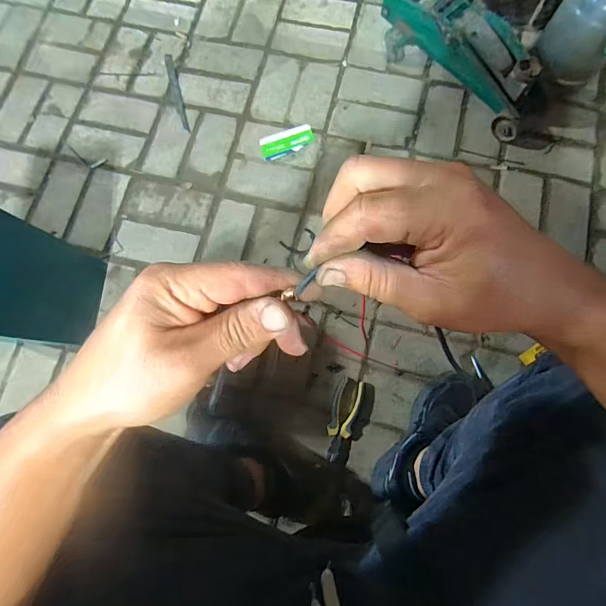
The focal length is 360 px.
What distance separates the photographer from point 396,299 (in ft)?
0.56

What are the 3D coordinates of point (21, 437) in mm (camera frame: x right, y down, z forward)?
(-133, 63, 175)

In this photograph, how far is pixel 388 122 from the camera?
79.9 centimetres

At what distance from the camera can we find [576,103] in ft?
2.48

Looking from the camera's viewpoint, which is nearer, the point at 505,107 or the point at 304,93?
the point at 505,107

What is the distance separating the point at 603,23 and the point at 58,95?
116.1 cm

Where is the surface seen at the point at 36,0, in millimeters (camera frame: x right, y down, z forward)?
(-679, -771, 904)

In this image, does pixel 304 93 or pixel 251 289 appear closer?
pixel 251 289

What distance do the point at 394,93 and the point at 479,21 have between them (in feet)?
0.65

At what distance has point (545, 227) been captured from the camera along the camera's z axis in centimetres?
73.6

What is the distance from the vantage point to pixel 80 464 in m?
0.19

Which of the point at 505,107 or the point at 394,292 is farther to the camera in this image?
the point at 505,107

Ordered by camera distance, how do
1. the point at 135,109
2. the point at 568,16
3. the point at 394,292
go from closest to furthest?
1. the point at 394,292
2. the point at 568,16
3. the point at 135,109

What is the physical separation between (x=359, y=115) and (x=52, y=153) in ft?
2.34

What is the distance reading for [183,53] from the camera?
868 millimetres

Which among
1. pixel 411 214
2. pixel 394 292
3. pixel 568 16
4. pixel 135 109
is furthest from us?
pixel 135 109

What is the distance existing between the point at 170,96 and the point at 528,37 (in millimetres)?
860

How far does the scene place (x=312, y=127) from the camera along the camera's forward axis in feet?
2.66

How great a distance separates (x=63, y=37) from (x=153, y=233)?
581 mm

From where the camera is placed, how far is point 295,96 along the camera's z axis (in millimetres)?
831

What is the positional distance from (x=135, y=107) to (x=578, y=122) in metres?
1.00

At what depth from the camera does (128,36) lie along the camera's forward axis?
0.88m

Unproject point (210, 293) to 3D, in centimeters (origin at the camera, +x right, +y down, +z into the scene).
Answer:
(-4.5, -0.5, 17.5)
